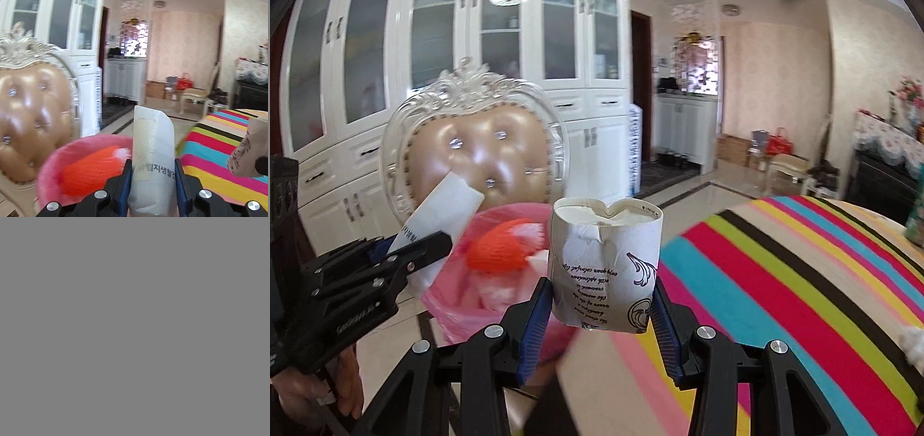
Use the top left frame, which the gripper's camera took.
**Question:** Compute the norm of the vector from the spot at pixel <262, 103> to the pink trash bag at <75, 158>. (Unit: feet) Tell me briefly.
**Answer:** Somewhere around 8.5 feet.

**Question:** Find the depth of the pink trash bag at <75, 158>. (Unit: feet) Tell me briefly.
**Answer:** 1.0 feet or so.

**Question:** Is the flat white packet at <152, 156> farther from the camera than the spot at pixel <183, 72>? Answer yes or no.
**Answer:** No

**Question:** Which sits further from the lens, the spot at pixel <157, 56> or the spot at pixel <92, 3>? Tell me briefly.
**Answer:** the spot at pixel <157, 56>

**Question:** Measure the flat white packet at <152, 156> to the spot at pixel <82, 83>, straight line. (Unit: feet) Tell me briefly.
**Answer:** That's roughly 5.8 feet.

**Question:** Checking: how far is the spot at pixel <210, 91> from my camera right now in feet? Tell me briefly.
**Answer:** Depth: 8.5 feet.

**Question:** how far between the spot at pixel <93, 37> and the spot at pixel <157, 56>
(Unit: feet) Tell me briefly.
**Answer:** Roughly 9.3 feet.

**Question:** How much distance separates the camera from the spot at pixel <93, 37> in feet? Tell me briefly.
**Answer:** Looks like 5.6 feet.

